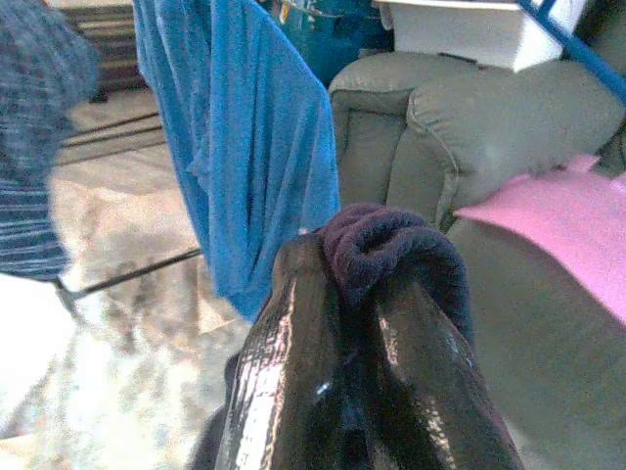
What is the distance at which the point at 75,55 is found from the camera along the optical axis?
385 millimetres

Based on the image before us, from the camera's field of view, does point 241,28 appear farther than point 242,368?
Yes

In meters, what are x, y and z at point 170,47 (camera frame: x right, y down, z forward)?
(-0.175, -0.220, 0.466)

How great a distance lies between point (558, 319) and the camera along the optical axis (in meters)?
0.562

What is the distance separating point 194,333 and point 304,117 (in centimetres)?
70.6

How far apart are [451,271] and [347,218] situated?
0.023 m

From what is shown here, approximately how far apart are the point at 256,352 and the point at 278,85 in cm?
38.9

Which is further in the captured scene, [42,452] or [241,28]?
[42,452]

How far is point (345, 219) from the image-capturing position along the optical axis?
0.081 m

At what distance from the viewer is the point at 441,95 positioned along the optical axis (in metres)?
0.700

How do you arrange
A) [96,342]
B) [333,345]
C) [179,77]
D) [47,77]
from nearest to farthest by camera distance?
[333,345] < [47,77] < [179,77] < [96,342]

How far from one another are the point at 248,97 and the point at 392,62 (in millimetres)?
516

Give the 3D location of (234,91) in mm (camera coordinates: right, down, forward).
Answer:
(-91, -153, 426)

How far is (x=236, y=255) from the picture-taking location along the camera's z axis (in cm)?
56.1

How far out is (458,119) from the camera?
65.3 centimetres

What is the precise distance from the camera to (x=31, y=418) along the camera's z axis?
2.550 feet

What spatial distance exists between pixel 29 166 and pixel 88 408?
63.8cm

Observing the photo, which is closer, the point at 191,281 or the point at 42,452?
the point at 42,452

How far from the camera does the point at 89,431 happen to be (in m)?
0.766

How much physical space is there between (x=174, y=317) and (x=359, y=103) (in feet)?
2.168

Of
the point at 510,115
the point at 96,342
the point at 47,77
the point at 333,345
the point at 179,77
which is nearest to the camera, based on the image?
the point at 333,345

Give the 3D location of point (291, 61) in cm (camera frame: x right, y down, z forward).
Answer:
(-2.7, -16.8, 38.7)

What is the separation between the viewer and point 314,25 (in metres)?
0.862
